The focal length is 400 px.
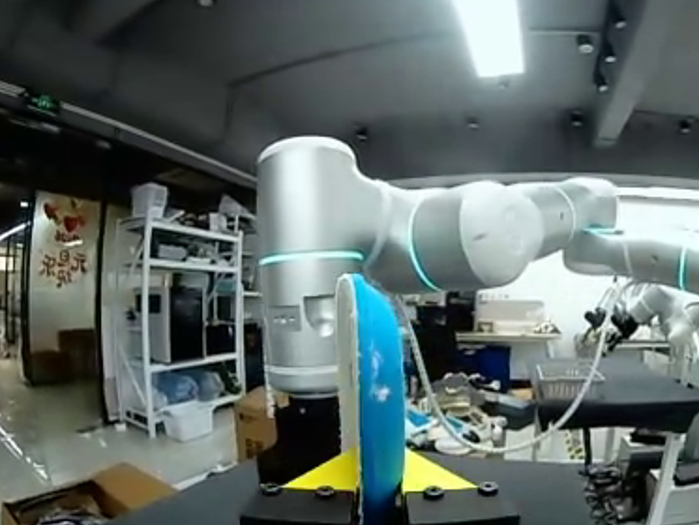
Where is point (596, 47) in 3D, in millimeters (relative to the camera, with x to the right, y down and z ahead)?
(2110, -1999, 2640)

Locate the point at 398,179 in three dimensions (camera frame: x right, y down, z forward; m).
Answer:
(0.611, -1.081, 5.003)

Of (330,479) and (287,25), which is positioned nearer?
(330,479)

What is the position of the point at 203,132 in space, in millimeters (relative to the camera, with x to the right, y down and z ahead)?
(-1495, -1350, 3711)

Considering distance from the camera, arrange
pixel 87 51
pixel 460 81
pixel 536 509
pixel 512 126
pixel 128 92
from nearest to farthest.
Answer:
pixel 536 509 < pixel 87 51 < pixel 128 92 < pixel 460 81 < pixel 512 126

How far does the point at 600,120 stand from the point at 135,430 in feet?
17.523

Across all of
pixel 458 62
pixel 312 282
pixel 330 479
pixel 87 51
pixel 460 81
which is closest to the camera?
pixel 330 479

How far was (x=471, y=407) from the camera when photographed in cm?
154.8

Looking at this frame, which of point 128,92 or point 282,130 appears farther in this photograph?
point 282,130

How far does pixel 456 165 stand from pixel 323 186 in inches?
184.81

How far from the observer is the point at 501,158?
446.6 cm

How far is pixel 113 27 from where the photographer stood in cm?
250.5

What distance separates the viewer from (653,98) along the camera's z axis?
124.88 inches

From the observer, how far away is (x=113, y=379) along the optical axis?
9.546 ft

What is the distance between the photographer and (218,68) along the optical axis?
354.1cm

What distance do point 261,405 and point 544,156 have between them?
13.685ft

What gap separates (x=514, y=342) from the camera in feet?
13.400

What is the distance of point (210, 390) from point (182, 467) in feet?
3.697

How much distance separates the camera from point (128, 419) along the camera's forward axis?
9.376 ft

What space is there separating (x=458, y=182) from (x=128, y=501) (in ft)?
15.127

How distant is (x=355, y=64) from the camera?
357.9cm

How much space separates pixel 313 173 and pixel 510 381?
14.541 feet

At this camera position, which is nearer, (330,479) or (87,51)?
(330,479)
